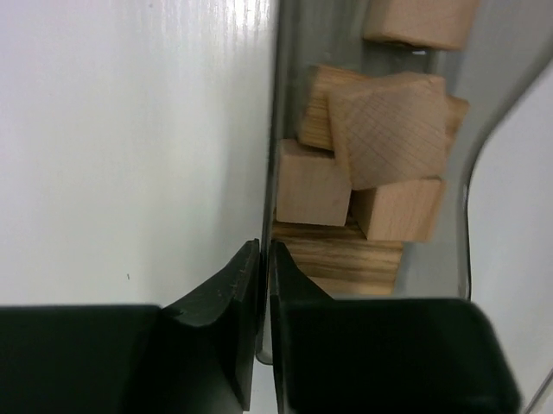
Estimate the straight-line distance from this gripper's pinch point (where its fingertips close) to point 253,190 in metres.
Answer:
0.036

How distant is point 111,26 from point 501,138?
0.600ft

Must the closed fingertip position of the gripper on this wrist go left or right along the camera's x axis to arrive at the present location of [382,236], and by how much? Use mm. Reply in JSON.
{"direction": "right", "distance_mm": 48}

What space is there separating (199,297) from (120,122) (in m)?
0.110

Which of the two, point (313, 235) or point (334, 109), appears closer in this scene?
point (334, 109)

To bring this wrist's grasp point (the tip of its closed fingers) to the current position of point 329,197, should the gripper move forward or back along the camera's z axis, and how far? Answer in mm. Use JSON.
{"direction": "back", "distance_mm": 18}

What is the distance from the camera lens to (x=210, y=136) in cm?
16.0

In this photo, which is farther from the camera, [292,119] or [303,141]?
[292,119]

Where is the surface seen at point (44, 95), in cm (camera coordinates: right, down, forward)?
(-10.7, -5.1, 15.2)

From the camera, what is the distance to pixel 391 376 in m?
0.030

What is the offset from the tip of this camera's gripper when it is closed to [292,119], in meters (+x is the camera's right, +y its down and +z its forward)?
(0.013, -0.059, 0.007)

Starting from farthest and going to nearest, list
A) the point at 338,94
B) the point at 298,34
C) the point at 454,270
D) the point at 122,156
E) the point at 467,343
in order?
the point at 454,270 > the point at 122,156 > the point at 298,34 > the point at 338,94 > the point at 467,343

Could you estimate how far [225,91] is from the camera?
15.2 centimetres

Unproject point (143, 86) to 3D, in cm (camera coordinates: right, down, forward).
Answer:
(-6.1, -5.4, 15.1)

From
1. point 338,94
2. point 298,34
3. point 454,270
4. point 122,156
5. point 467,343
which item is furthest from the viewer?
point 454,270

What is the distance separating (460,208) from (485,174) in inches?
0.79

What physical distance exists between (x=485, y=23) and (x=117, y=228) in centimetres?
19.8

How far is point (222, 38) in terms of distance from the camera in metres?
0.143

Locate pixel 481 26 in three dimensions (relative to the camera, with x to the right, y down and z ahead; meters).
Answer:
(0.085, -0.076, 0.141)

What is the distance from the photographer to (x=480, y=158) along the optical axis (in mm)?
164

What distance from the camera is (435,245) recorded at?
18.4 centimetres

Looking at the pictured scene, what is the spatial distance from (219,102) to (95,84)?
0.184 feet

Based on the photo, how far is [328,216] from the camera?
133 millimetres

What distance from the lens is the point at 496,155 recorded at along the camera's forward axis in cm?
16.4

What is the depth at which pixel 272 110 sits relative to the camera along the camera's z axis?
0.510 feet

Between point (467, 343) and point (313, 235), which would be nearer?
point (467, 343)

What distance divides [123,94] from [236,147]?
56 millimetres
